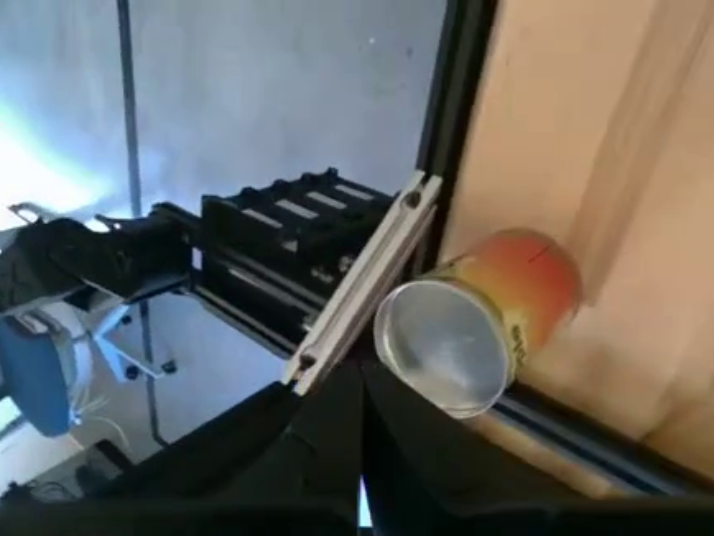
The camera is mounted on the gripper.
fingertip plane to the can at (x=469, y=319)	10.8cm
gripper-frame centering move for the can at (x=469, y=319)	Right by 5.3cm; down by 3.2cm
